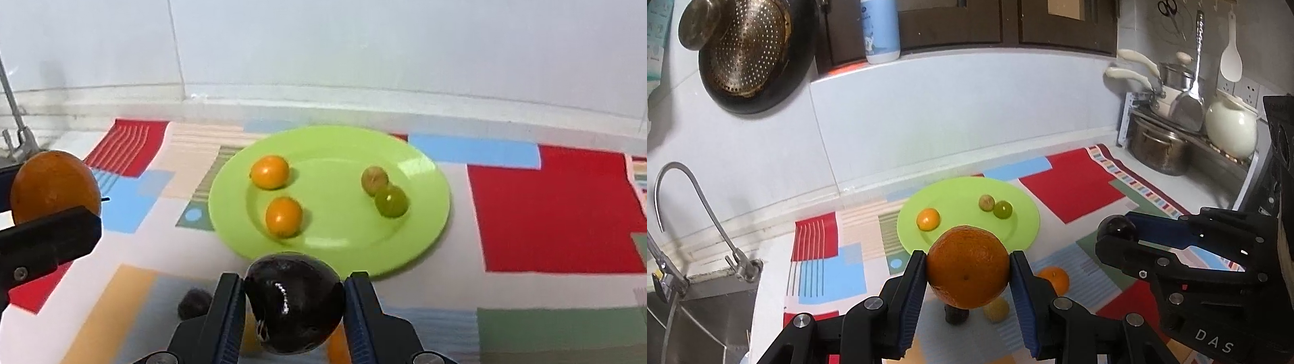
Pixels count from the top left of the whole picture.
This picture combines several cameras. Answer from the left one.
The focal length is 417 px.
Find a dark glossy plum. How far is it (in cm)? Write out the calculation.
Pixel: (295, 309)
Edge pixels: (253, 315), (343, 285)
Span in the image = √((343 − 253)² + (315 − 285)²) = 95 px
Physical span ≈ 2.7 cm
Depth = focal length × physical span ÷ span in the image = 417 × 2.7 ÷ 95 = 11.9 cm
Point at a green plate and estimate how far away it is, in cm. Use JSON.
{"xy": [423, 195], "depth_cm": 36.8}
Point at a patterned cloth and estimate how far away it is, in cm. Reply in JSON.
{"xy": [559, 209], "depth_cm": 35.6}
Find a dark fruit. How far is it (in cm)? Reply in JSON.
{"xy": [195, 303], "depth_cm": 27.7}
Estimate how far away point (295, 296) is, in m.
0.109
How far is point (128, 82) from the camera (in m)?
0.516
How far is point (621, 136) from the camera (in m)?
0.388
